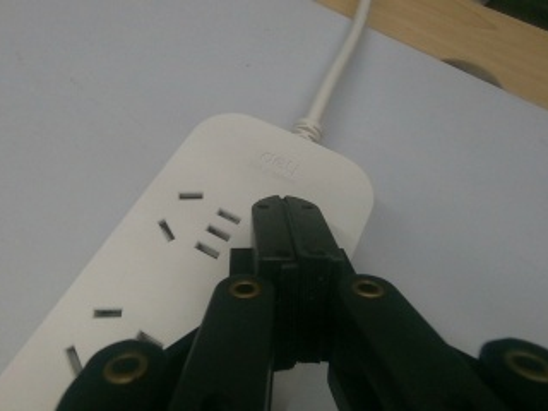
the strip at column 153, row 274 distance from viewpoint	10.5 centimetres
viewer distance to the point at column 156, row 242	10.9 centimetres
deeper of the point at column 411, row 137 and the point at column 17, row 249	the point at column 411, row 137
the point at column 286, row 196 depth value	11.5 centimetres
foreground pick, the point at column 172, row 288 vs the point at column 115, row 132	the point at column 172, row 288
